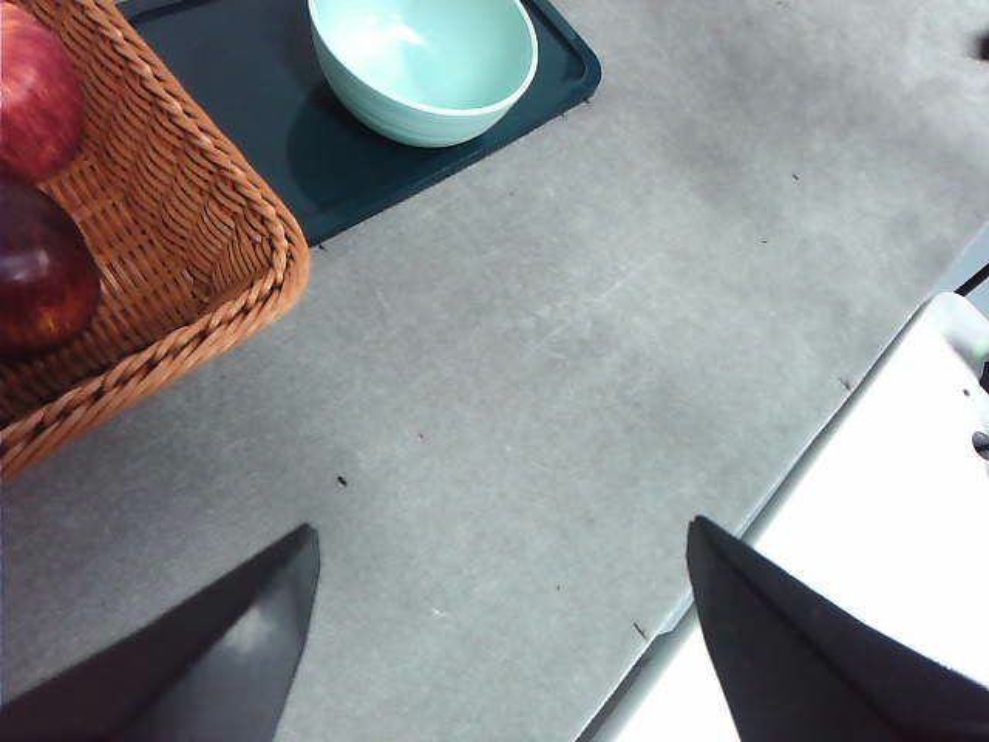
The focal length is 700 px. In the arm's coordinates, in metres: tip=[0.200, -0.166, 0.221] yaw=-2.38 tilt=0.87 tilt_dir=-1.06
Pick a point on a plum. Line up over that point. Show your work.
Plum: at (39, 271)
Where the gripper would land: (375, 657)
Gap right in the picture ≈ -0.136 m
Gap up in the picture ≈ 0.117 m
Picture right, in the arm's axes = (cos(yaw), sin(yaw)) = (cos(-2.38), sin(-2.38)) = (-0.724, -0.690)
Picture up, in the arm's axes = (-sin(yaw), cos(yaw)) = (0.690, -0.724)
Move = gap right × picture right + gap up × picture up = -0.136 × (-0.724, -0.690) + 0.117 × (0.690, -0.724) = (0.179, 0.009) m
New position = tip + move = (0.200, -0.166) + (0.179, 0.009) = (0.379, -0.157) m
Length of the move = √(0.179² + 0.009²) = 0.179 m
Lined up already (within 0.02 m)? 0.179 ≥ 0.02, so no
